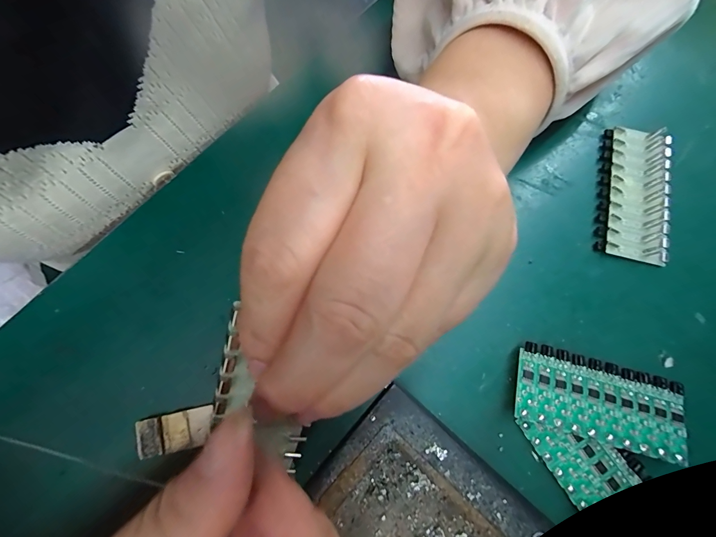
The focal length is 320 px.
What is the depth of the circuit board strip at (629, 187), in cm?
18.5
